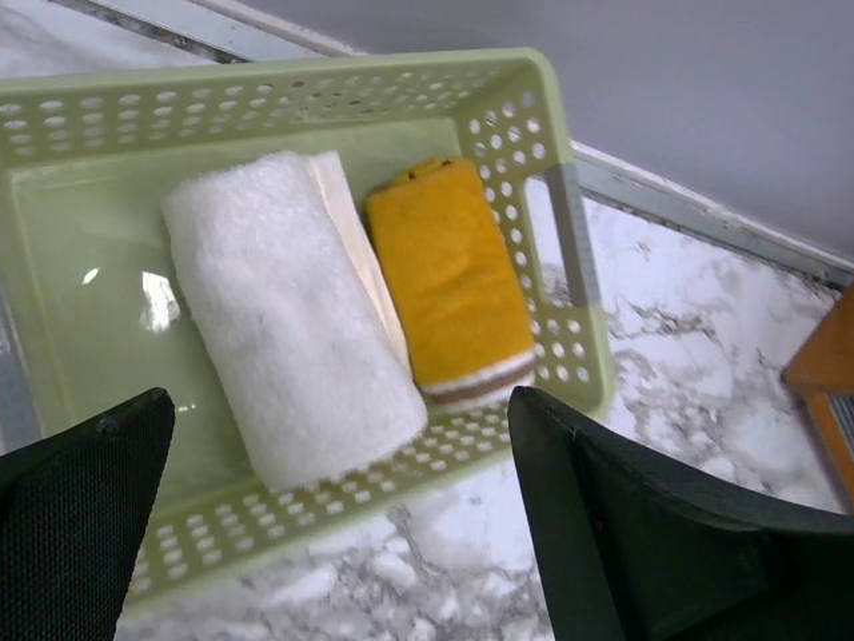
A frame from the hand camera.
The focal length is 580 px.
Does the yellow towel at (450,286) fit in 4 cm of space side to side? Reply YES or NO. NO
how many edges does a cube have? A cube has 12 edges.
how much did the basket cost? can't tell from the photo
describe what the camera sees A green plastic basket holding a rolled white towel and a folded yellow one sits on a marbled surface, with two dark gripper fingers in the foreground.
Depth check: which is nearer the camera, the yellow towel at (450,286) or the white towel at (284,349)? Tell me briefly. The white towel is the nearer one.
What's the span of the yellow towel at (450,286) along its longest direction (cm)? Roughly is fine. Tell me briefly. 13 cm or so.
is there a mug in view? no, no mug
